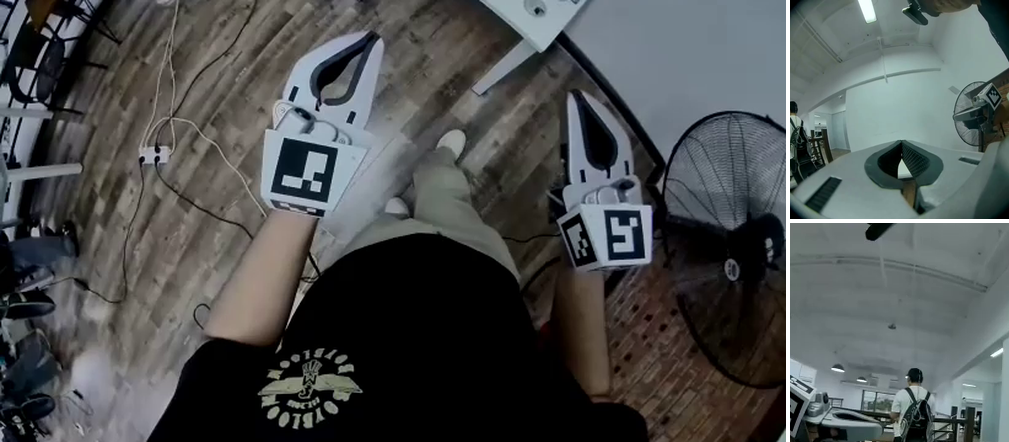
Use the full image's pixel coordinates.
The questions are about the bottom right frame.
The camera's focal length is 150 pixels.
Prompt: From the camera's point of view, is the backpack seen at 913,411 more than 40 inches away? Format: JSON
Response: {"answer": true}

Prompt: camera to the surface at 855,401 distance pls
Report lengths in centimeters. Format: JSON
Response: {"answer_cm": 591.1}

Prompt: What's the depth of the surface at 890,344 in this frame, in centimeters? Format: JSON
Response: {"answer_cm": 655.9}

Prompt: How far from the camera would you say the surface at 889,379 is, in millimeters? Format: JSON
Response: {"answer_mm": 5712}

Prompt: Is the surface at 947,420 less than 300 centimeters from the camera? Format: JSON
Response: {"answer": true}

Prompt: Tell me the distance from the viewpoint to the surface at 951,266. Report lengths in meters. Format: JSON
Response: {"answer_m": 2.562}

